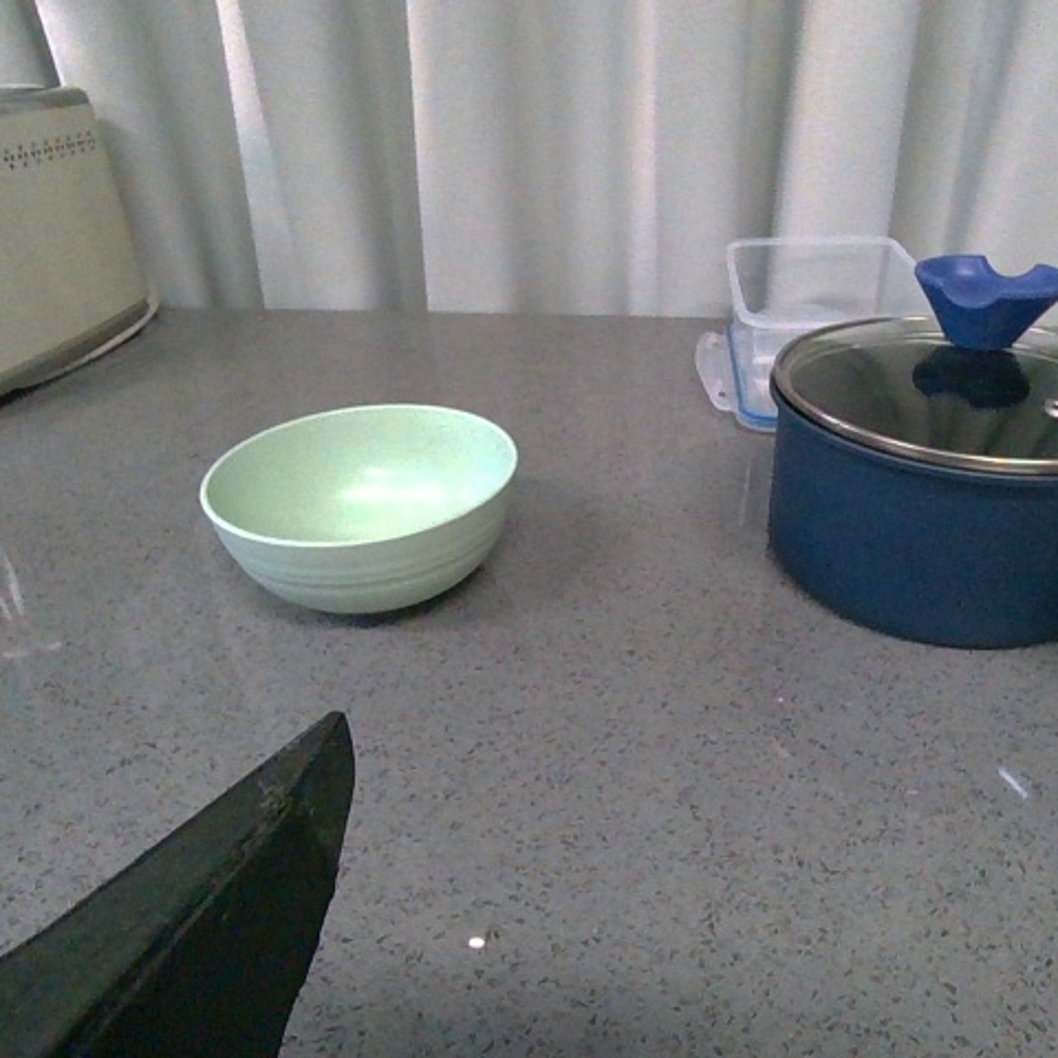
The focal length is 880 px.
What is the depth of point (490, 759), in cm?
31.3
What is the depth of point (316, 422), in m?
0.43
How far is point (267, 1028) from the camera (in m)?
0.08
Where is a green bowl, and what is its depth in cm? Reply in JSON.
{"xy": [349, 508], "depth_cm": 43.5}
